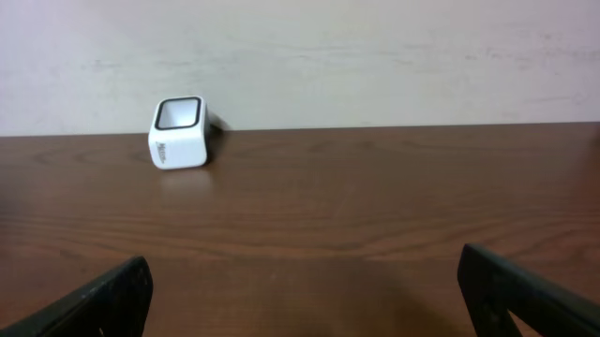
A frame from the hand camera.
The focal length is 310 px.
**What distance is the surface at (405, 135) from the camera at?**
around 549 millimetres

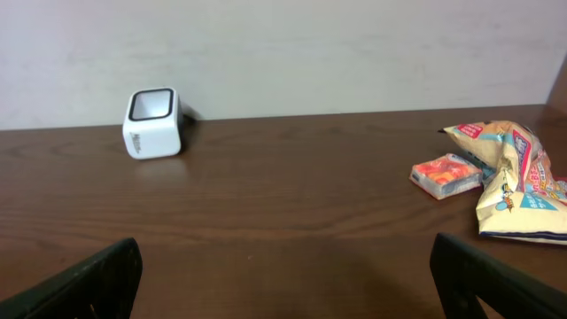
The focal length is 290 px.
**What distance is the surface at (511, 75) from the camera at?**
around 567 millimetres

